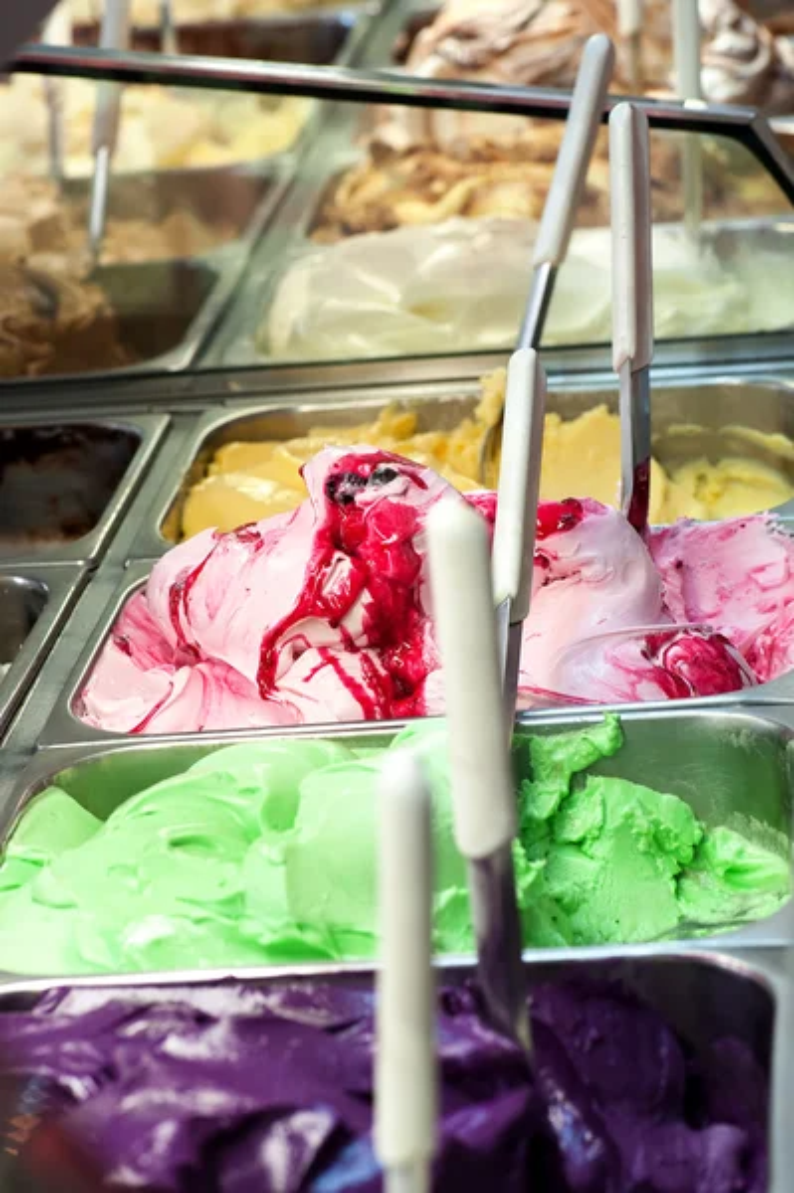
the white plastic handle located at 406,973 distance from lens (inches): 29
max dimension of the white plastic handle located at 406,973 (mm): 130
